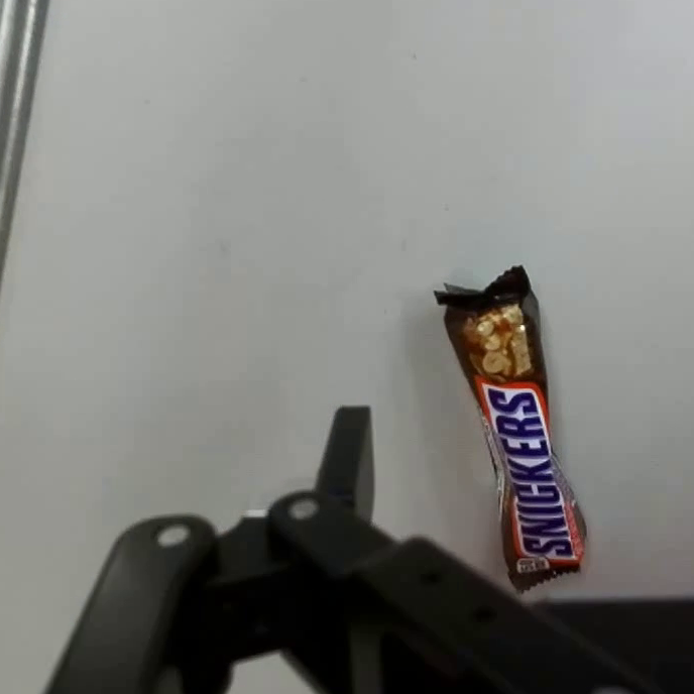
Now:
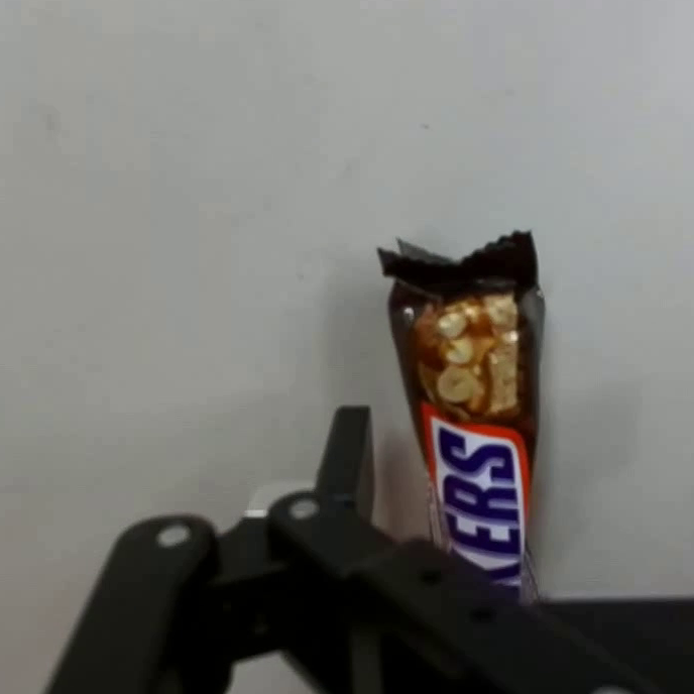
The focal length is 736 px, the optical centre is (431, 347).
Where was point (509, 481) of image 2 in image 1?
[535, 414]
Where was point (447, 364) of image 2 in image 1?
[486, 351]
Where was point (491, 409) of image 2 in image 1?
[517, 372]
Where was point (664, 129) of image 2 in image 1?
[593, 180]
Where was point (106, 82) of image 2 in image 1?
[251, 220]
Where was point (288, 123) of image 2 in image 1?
[363, 223]
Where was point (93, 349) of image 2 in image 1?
[266, 380]
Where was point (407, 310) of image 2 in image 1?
[456, 323]
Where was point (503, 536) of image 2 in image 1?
[538, 447]
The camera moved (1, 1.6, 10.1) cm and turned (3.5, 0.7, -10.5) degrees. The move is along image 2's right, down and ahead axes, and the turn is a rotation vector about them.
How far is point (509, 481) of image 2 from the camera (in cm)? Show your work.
In image 1: (535, 414)
Lens distortion: small
Corrected for the turn = (535, 414) rotated by (-3.5, -0.7, 10.5) degrees = (509, 476)
Disparity in y = 476 - 481 = -5 px, too small to triangulate
Depth ~ 15.8 cm
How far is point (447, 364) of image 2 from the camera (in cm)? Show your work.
In image 1: (486, 351)
Lens distortion: small
Corrected for the turn = (486, 351) rotated by (-3.5, -0.7, 10.5) degrees = (471, 405)
Disparity in y = 405 - 364 = 41 px
Pixels from centre = 405 - 347 = 58 px
Depth = (focal length * move down - pixels from centre * move ahead) / disparity = (736 * 1.6 - 58 * 10.1) / 41 = (1177.6 - 585.8) / 41 = 591.8 / 41 = 14.4 cm
